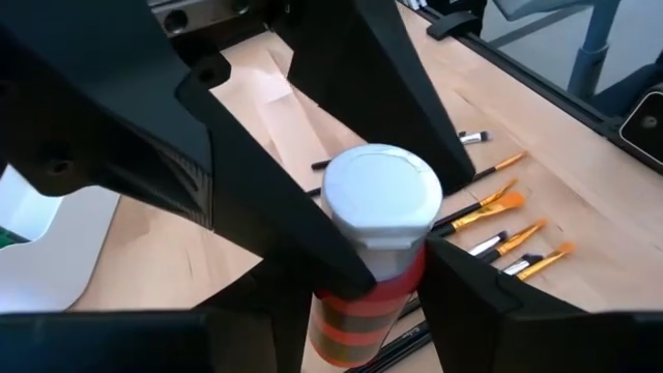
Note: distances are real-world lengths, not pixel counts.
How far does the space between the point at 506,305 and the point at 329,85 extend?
0.269 ft

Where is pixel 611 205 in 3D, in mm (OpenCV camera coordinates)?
(197, 11, 235)

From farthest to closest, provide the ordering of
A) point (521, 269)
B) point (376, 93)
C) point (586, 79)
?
1. point (586, 79)
2. point (521, 269)
3. point (376, 93)

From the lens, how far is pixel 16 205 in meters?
0.355

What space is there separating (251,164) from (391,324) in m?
0.068

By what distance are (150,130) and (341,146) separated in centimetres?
27.1

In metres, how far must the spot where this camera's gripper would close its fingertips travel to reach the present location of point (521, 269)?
0.161

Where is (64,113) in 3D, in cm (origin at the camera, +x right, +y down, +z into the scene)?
(-5.2, -1.5, 6.4)

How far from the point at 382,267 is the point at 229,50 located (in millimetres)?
484

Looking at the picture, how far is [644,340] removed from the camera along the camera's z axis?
3.5cm

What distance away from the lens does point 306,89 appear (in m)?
0.122

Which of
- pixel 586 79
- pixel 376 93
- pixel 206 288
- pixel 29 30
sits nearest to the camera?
pixel 29 30

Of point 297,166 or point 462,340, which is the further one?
point 297,166

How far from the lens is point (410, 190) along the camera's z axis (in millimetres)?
74

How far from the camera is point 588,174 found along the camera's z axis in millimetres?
253

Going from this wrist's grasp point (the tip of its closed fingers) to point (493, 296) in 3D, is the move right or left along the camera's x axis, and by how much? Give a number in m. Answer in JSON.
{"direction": "right", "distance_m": 0.020}

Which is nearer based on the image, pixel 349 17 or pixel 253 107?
pixel 349 17

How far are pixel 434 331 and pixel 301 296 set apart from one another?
0.037 metres

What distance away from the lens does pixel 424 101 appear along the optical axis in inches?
3.45

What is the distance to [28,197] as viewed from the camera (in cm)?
36.5

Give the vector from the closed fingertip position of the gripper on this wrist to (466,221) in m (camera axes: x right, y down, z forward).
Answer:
(0.087, 0.004, 0.135)

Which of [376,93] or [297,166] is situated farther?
[297,166]

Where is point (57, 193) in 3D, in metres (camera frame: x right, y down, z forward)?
(-0.069, 0.001, 0.083)

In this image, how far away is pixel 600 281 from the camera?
208mm

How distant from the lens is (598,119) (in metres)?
0.280

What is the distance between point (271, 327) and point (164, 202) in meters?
0.040

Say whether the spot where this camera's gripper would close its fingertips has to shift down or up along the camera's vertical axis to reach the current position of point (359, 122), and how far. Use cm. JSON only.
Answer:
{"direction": "up", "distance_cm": 4.0}
